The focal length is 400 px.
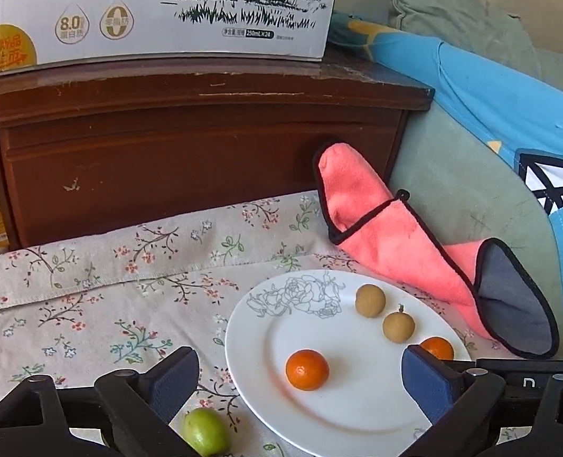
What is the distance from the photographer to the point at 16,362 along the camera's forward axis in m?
0.237

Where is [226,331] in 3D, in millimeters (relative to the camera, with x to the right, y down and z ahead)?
(-41, 76, 284)

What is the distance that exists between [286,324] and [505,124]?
296 millimetres

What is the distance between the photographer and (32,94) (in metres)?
0.241

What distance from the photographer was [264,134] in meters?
0.379

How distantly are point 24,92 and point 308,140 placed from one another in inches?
11.01

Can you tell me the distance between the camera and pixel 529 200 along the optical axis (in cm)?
33.9

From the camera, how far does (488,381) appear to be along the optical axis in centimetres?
8.7

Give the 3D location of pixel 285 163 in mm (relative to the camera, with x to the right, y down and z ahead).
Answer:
(4, -69, 412)

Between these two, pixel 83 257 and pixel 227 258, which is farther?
pixel 227 258

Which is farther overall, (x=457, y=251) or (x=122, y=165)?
(x=457, y=251)

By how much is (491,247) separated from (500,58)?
612 mm

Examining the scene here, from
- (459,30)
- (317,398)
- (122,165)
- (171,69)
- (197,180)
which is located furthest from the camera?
(459,30)

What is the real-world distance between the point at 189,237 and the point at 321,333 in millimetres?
147

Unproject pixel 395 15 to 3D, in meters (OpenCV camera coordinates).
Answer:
(0.205, -0.401, 0.634)

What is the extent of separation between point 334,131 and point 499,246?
218mm

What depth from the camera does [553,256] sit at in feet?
1.041

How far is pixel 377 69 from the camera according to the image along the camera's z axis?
0.467m

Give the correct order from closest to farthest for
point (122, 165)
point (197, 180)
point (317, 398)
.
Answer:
point (317, 398)
point (122, 165)
point (197, 180)

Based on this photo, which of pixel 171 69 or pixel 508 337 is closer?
pixel 171 69

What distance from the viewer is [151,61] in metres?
0.317

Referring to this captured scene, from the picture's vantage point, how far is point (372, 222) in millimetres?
418

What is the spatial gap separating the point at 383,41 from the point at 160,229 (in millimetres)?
393
